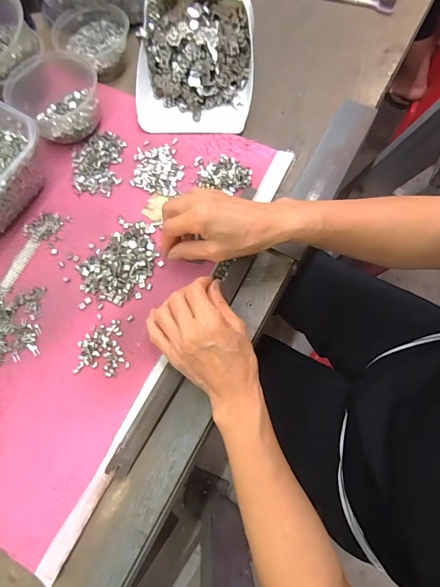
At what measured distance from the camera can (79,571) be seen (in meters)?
0.323

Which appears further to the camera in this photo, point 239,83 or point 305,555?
point 239,83

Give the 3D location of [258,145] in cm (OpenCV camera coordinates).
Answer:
(5.0, -19.2, 45.4)

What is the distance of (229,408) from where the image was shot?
0.325 metres

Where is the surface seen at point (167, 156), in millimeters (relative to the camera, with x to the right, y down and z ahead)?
(-68, -179, 458)

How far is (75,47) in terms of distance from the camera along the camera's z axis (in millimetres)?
513

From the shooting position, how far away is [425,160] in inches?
33.30

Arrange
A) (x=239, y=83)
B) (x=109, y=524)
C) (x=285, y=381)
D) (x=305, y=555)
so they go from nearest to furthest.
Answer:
(x=305, y=555) → (x=109, y=524) → (x=239, y=83) → (x=285, y=381)

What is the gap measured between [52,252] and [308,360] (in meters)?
0.432

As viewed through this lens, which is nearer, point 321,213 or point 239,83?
point 321,213

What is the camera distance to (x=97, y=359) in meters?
0.378

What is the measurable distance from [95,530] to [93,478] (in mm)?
47

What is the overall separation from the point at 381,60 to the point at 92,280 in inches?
19.86

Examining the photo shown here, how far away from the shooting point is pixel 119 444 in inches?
13.47

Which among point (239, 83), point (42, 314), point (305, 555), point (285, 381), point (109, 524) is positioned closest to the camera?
point (305, 555)

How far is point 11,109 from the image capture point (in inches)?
15.91

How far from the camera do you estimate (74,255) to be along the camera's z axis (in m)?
0.424

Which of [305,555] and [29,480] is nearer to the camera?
[305,555]

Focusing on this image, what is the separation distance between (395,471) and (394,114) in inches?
50.30

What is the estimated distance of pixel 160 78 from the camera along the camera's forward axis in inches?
18.95

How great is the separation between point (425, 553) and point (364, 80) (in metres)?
0.551

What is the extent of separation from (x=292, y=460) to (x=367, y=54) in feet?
1.974

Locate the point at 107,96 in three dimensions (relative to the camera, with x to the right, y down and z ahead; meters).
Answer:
(-0.160, -0.280, 0.501)
